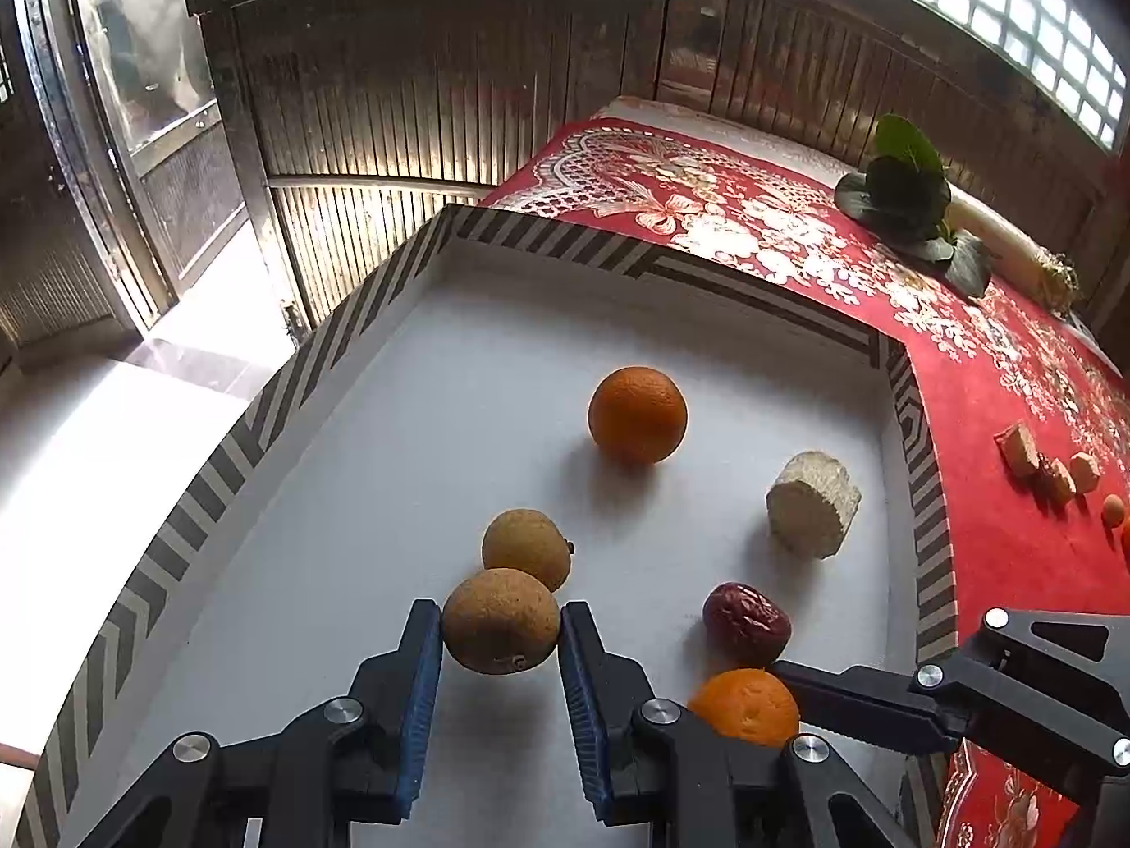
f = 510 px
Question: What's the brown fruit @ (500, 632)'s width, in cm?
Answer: 2.7 cm

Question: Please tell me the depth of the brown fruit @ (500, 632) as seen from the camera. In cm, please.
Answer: 10.9 cm

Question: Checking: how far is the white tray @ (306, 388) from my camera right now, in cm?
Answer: 16.4 cm

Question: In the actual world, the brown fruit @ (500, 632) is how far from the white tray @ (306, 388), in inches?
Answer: 4.3 in

